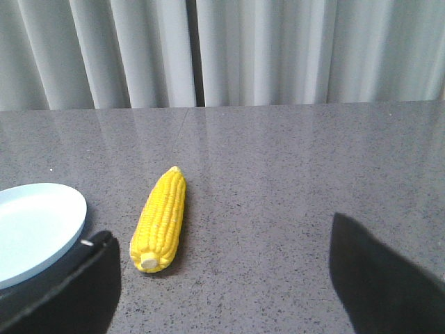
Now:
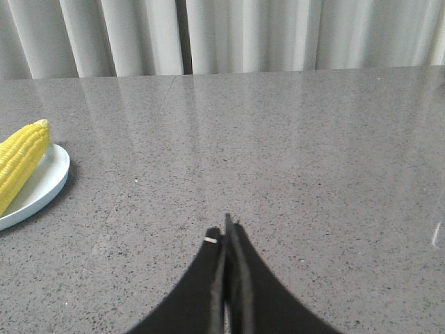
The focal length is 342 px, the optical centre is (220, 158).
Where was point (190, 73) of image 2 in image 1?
[203, 105]
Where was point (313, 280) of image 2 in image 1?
out of view
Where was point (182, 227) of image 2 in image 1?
[198, 281]
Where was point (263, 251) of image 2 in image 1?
[279, 312]
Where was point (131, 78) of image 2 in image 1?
[145, 111]
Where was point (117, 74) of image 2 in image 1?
[131, 105]
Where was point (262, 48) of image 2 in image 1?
[274, 81]
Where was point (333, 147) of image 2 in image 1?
[346, 192]
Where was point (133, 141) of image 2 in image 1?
[149, 182]
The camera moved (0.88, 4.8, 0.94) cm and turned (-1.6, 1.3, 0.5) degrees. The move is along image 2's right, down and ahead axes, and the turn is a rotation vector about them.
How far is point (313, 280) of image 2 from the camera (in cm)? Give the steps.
Match in image 1: out of view, so can't triangulate
Depth by eye ~ 29.1 cm
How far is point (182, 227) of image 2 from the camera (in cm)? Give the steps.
Match in image 1: (198, 281)
Lens distortion: small
Corrected for the turn = (198, 281) rotated by (1.6, -1.3, -0.5) degrees = (191, 271)
Shift in y = 271 - 227 = 44 px
Pixels from centre = 271 - 158 = 113 px
Depth = (focal length * move down - pixels from centre * move ahead) / shift = (342 * 4.8 - 113 * 0.94) / 44 = (1641.6 - 106.22) / 44 = 1535.38 / 44 = 34.9 cm
